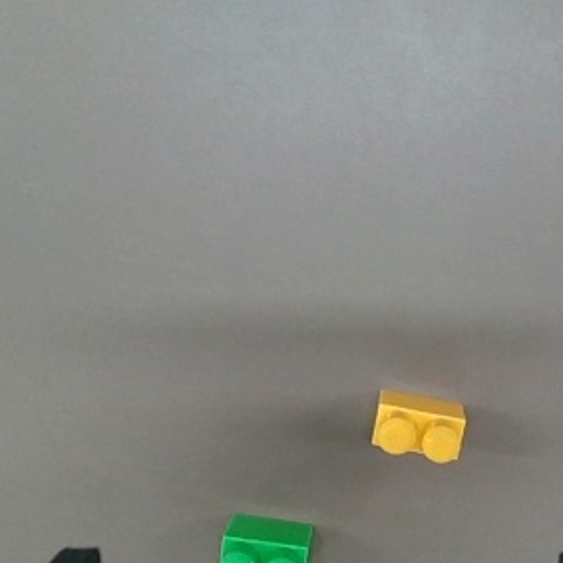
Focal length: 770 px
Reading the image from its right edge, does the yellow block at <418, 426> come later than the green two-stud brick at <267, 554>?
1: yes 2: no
2
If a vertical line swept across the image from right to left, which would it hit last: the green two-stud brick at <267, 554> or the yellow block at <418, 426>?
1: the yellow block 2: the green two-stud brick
2
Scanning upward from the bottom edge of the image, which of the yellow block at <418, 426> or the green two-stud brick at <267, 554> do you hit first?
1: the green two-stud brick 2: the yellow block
1
